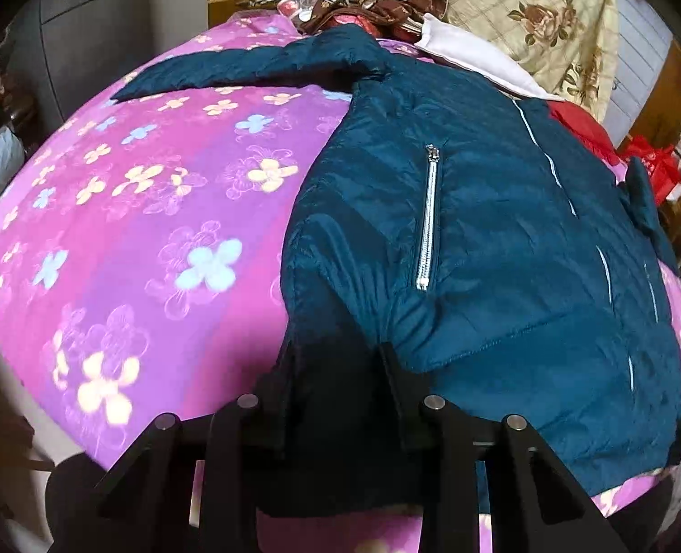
A string stretched from the point at x=506, y=395 to the point at x=352, y=305 would measure 8.1 cm.
Relative to the camera, the point at x=475, y=446 sits at a depth of 6.0 cm.
The depth gap between the point at x=506, y=395 and the farther pink-and-purple flowered cover at x=162, y=206 is 5.0 cm.
The 3D distance between the pink-and-purple flowered cover at x=162, y=206 and the point at x=420, y=236 comes to 15.9 cm.
